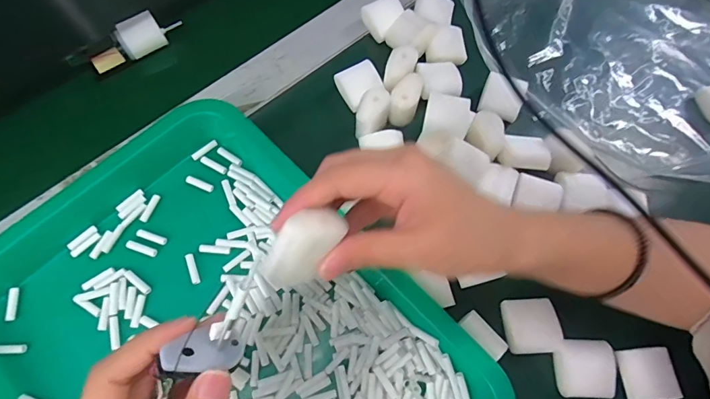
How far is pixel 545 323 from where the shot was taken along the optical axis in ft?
0.997

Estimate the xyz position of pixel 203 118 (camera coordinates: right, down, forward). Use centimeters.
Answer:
(-12.1, -6.5, 34.0)

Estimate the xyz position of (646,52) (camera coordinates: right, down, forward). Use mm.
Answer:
(283, -144, 411)

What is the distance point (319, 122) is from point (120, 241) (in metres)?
0.186

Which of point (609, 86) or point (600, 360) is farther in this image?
point (609, 86)

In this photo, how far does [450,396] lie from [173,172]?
0.878 feet

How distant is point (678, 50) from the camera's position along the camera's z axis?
1.356ft

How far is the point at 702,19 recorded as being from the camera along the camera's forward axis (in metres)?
0.419

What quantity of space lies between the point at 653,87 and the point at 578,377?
275 mm

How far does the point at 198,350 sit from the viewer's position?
0.194 metres

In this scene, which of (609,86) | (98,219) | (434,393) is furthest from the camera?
(609,86)

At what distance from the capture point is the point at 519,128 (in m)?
0.372

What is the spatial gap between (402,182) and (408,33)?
0.232 meters

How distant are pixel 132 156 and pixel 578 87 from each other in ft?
1.275

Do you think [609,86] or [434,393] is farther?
[609,86]

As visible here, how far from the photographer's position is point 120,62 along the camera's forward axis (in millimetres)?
399

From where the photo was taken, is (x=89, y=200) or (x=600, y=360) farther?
(x=89, y=200)

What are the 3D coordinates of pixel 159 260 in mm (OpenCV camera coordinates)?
(-146, 46, 322)

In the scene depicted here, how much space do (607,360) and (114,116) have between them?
455 millimetres

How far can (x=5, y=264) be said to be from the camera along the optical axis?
1.023 ft

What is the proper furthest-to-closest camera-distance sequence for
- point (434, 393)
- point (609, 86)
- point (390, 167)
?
point (609, 86), point (434, 393), point (390, 167)

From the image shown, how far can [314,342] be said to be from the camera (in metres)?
0.305

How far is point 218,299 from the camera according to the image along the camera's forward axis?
1.024 feet
